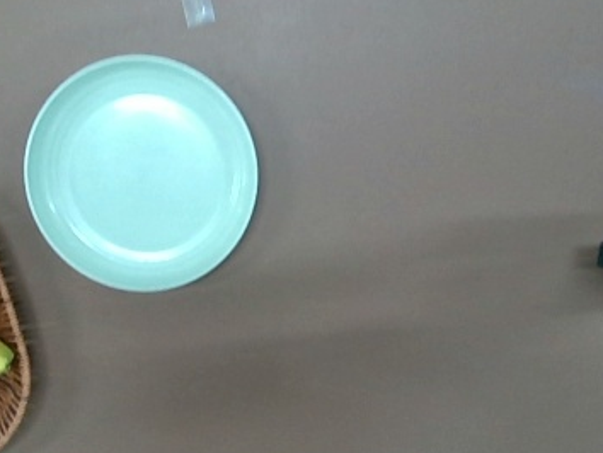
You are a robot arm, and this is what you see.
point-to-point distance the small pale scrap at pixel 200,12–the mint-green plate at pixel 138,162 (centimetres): 14
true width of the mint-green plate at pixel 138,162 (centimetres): 20
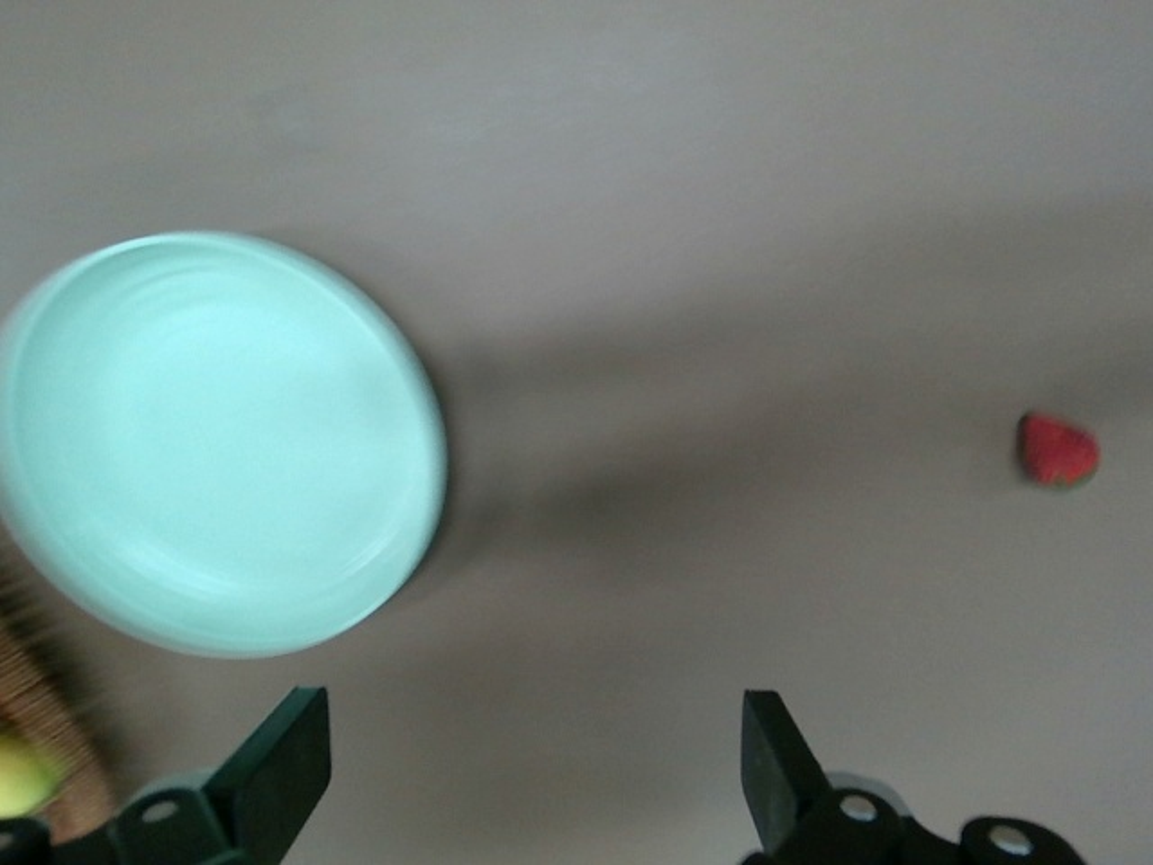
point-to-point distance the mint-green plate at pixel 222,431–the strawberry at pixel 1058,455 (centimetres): 40
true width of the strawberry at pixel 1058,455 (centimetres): 4
